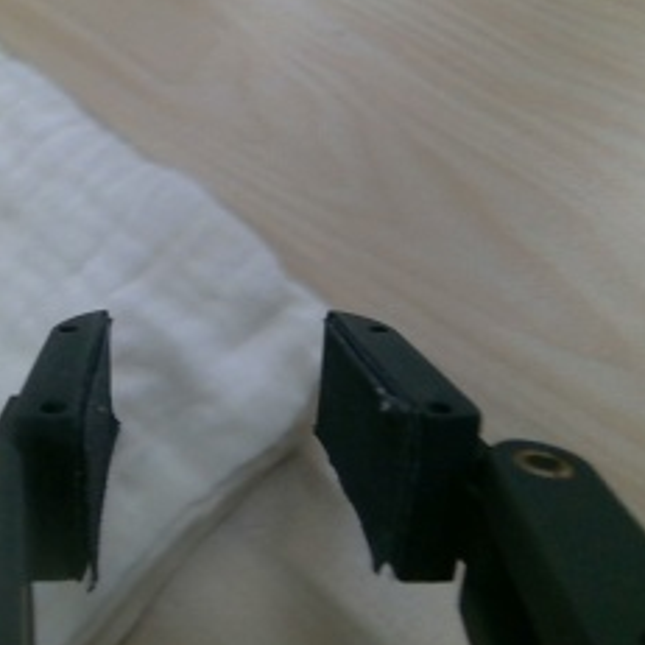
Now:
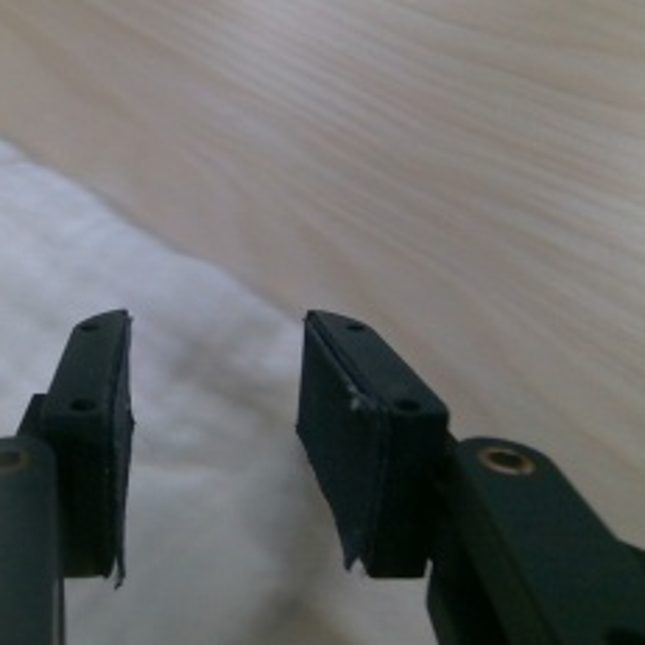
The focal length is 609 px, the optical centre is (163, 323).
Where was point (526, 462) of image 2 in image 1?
on the gripper
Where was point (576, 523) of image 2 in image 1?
on the gripper
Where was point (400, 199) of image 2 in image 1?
[529, 126]
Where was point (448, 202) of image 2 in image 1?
[577, 132]
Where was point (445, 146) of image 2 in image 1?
[572, 77]
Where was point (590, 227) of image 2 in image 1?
out of view
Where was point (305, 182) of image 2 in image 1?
[431, 104]
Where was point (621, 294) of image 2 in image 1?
out of view
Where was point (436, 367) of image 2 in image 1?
[573, 289]
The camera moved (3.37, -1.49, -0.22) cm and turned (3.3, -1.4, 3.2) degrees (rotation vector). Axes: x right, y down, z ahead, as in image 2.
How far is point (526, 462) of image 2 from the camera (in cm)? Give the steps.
Same point in image 1: it moves with the camera, so can't triangulate
Depth ~ 6.6 cm
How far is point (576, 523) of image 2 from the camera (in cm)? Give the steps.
Same point in image 1: it moves with the camera, so can't triangulate
Depth ~ 5.7 cm
